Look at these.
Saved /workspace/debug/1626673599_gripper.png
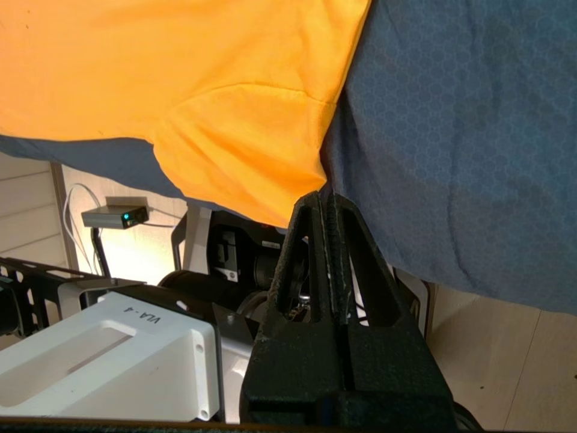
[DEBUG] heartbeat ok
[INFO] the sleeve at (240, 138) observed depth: 0.289 m
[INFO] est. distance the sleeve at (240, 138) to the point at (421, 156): 0.131 m
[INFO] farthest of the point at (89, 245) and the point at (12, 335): The point at (89, 245)
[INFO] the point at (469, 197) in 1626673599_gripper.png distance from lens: 0.231 m
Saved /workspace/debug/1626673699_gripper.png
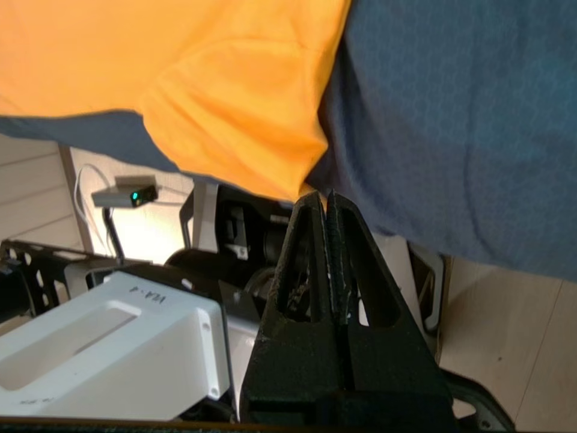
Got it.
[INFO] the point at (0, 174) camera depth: 1.274 m
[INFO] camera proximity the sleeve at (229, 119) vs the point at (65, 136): The sleeve at (229, 119)
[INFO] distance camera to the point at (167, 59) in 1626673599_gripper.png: 0.309 m
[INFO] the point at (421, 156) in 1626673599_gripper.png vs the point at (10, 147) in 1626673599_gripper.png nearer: The point at (421, 156) in 1626673599_gripper.png
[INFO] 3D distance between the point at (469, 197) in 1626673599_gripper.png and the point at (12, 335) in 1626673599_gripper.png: 0.738 m
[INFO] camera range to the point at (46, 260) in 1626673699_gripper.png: 0.606 m
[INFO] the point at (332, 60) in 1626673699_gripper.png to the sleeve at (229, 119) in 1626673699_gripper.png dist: 0.094 m
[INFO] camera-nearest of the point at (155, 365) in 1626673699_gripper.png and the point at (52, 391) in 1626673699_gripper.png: The point at (52, 391) in 1626673699_gripper.png
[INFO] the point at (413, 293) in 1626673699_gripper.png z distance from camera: 0.642 m
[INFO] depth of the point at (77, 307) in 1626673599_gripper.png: 0.557 m
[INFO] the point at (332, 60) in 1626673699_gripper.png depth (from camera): 0.210 m
